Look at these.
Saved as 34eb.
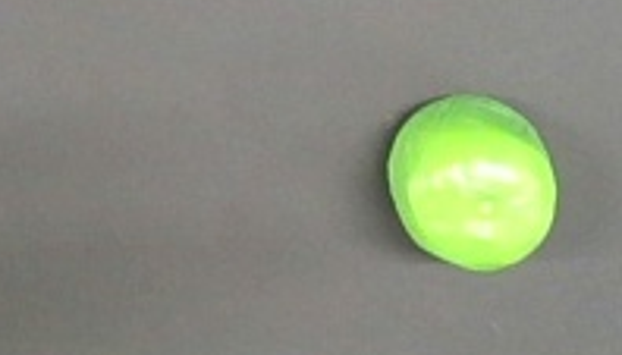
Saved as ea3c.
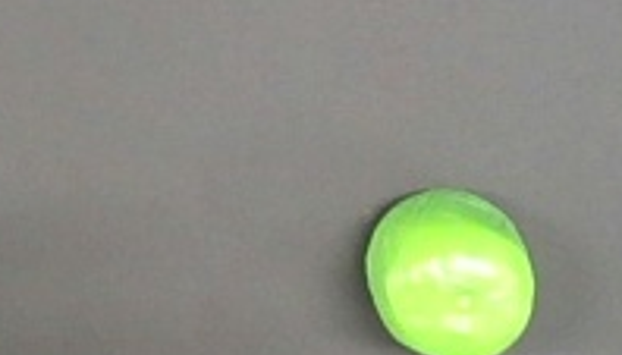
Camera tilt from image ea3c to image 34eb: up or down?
down
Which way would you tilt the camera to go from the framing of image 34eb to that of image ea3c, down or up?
up
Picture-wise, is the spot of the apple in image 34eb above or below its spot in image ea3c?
above
